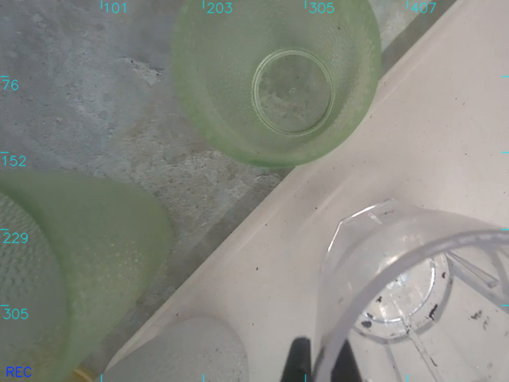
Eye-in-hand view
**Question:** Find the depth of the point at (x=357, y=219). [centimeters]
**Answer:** 19.2 cm

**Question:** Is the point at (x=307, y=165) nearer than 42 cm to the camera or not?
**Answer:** yep

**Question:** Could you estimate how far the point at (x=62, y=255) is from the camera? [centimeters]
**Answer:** 12.3 cm

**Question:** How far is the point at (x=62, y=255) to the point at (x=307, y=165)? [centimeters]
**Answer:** 11.6 cm

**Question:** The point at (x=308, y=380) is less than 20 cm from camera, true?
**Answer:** yep

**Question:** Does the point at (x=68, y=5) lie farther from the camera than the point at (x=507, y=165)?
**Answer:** yep

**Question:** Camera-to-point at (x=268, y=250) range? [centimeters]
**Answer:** 20.8 cm

